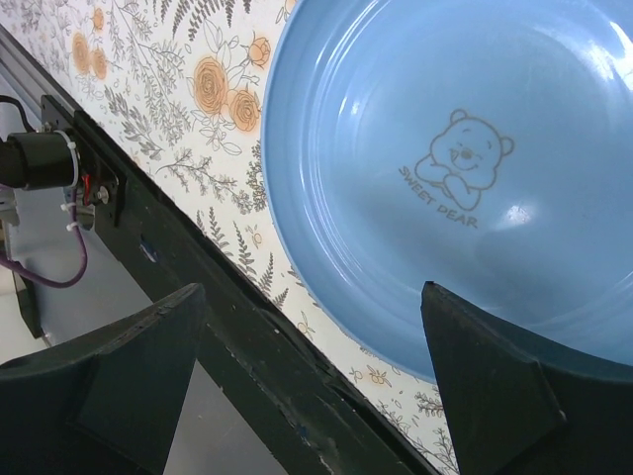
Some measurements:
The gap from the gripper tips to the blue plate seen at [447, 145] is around 8.6 centimetres.
